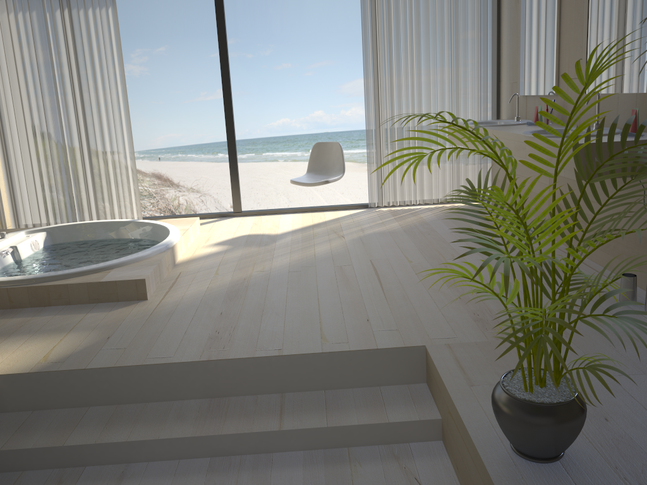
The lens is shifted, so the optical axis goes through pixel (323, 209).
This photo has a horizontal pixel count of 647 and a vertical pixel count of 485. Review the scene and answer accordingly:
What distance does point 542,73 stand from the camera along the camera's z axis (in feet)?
13.6

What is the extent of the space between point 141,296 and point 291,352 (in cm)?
116

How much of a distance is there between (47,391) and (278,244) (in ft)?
6.75

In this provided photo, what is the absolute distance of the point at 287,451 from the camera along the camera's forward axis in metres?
2.14

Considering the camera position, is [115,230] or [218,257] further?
[115,230]

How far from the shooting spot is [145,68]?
14213 mm

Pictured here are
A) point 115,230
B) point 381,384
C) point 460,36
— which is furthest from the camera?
point 460,36

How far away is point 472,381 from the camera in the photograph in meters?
2.05

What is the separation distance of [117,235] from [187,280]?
144 cm

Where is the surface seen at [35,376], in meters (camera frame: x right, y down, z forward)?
(-1.20, 0.70, 2.33)

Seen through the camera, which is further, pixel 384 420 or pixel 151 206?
pixel 151 206

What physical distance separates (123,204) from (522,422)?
4359 mm

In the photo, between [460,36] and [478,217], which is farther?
[460,36]

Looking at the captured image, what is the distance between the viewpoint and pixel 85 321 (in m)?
2.87

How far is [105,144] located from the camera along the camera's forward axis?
4.97 metres

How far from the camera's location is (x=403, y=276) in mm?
3279

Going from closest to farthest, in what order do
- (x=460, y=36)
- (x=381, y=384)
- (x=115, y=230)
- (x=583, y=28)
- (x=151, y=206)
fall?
1. (x=381, y=384)
2. (x=583, y=28)
3. (x=115, y=230)
4. (x=460, y=36)
5. (x=151, y=206)

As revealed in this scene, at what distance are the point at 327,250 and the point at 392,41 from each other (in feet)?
6.82

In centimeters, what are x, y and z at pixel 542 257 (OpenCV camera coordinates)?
(54, 12, 137)

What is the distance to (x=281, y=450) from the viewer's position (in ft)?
7.00

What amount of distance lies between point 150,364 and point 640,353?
197cm

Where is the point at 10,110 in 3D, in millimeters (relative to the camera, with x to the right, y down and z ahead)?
(-2748, -862, 4909)

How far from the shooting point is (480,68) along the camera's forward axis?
195 inches
